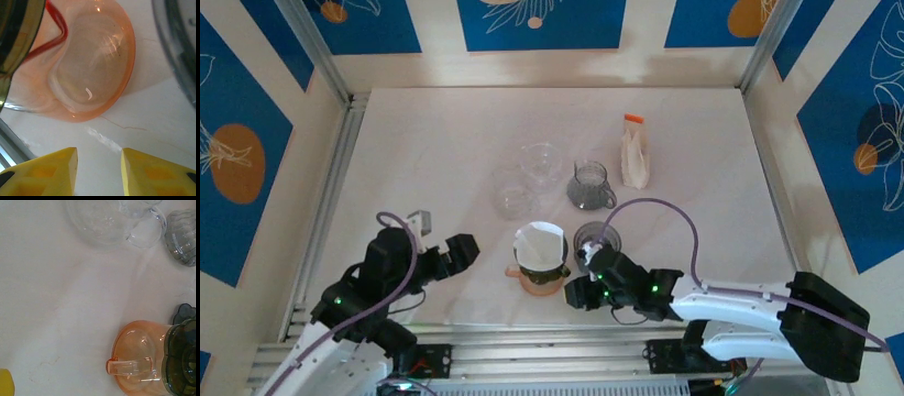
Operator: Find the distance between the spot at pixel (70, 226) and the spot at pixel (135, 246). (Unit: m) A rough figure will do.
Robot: 0.12 meters.
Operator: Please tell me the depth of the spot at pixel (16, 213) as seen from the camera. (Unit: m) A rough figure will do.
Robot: 0.25 meters.
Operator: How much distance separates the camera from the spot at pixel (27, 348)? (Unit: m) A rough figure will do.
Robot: 0.23 meters.
